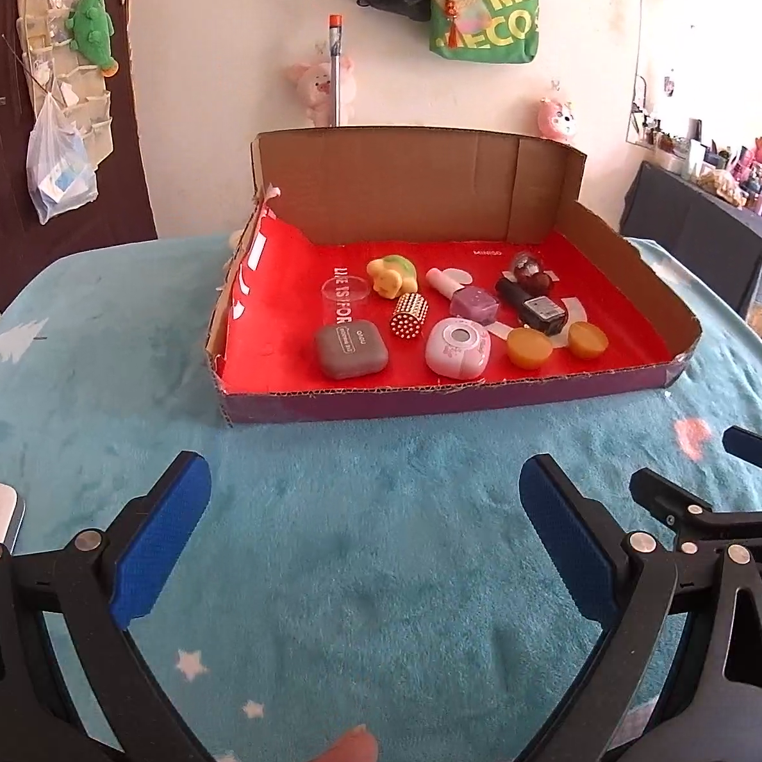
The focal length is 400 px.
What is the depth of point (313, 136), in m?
0.36
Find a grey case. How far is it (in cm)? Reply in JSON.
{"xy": [352, 350], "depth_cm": 27.5}
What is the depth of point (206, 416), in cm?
25.4
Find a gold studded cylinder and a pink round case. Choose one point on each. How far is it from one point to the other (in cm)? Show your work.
Gold studded cylinder: at (407, 316), depth ≈ 29.8 cm
Pink round case: at (457, 347), depth ≈ 26.8 cm
Difference in the image plane ≈ 4.0 cm
Depth difference = 29.8 - 26.8 = 3.0 cm
Distance = √(difference in the image plane² + depth difference²) = √(4.0² + 3.0²) = 5.0 cm
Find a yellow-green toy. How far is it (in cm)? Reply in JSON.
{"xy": [393, 274], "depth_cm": 32.8}
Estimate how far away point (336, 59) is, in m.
0.88
